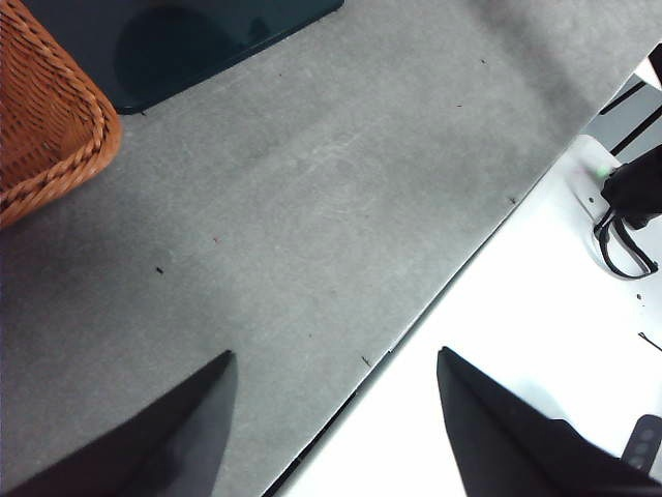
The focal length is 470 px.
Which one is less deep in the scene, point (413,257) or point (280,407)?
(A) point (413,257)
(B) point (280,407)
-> (B) point (280,407)
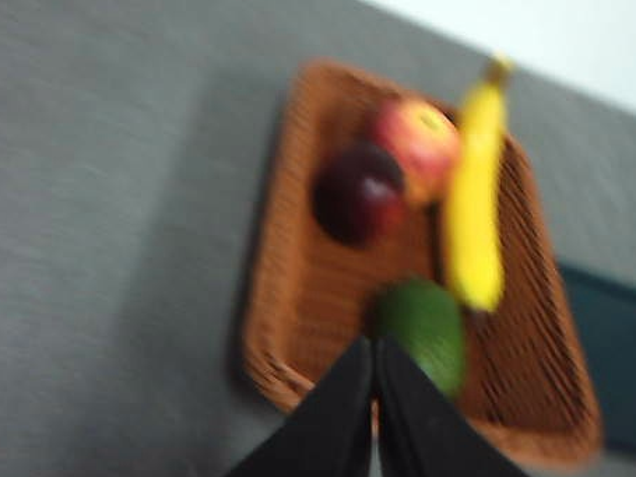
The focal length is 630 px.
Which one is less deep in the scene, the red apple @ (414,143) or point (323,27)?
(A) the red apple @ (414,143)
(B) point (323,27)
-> (A) the red apple @ (414,143)
